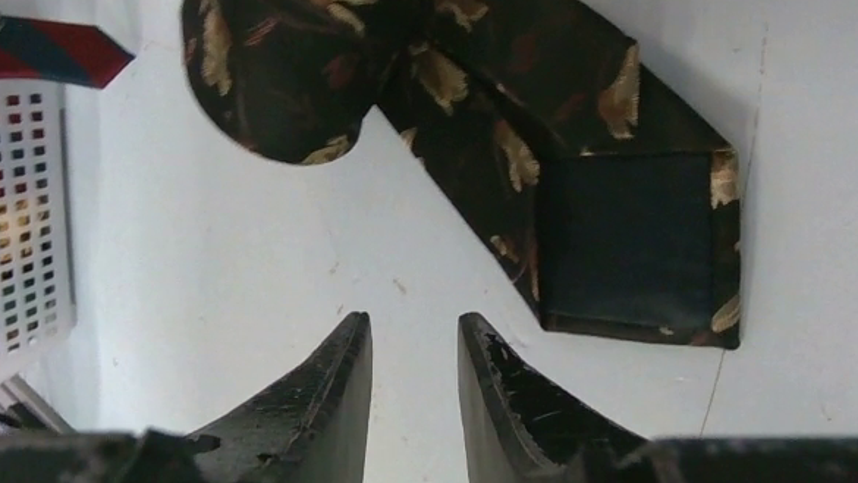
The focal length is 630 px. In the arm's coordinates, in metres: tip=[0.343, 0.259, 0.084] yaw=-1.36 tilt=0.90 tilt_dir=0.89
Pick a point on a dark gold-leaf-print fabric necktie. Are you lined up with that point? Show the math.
Dark gold-leaf-print fabric necktie: at (364, 5)
Spot straight below the gripper: (549, 264)
Gap right in the image ≈ -0.037 m
Gap up in the image ≈ 0.077 m
Image right, in the arm's axes = (cos(yaw), sin(yaw)) = (cos(-1.36), sin(-1.36)) = (0.209, -0.978)
Image up, in the arm's axes = (-sin(yaw), cos(yaw)) = (0.978, 0.209)
Move = gap right × image right + gap up × image up = -0.037 × (0.209, -0.978) + 0.077 × (0.978, 0.209) = (0.068, 0.052) m
Goal = tip + move = (0.343, 0.259) + (0.068, 0.052) = (0.411, 0.311) m
Length of the move = √(0.068² + 0.052²) = 0.086 m
Lined up (within 0.02 m)? 0.086 ≥ 0.02, so no
